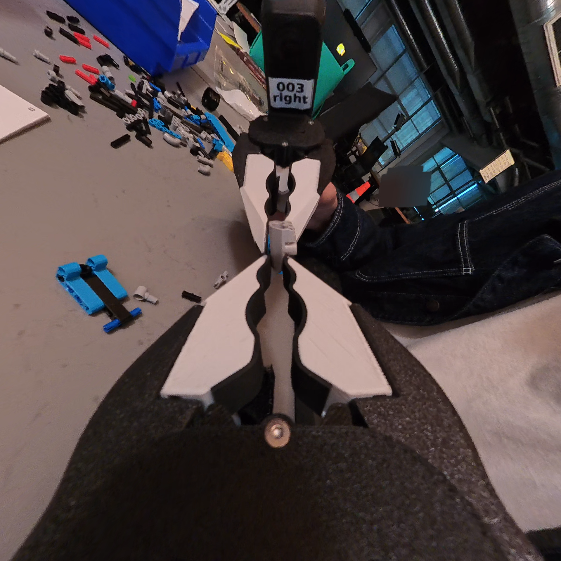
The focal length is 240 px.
Length of the straight line joining the spot at (72, 213) and the spot at (170, 69) (mm)? Tell me briefly.

305 millimetres

Length of the straight line joining the spot at (134, 133) and the spot at (502, 448) (mm)? Tell me briefly.

489 millimetres

Length of the straight line joining the spot at (391, 523) and the spot at (527, 93) (mm)? Tell me briefly.

6117 millimetres

Out of the spot at (170, 69) and the spot at (502, 448), which one is the farther away? Tell me briefly.

Probably the spot at (170, 69).

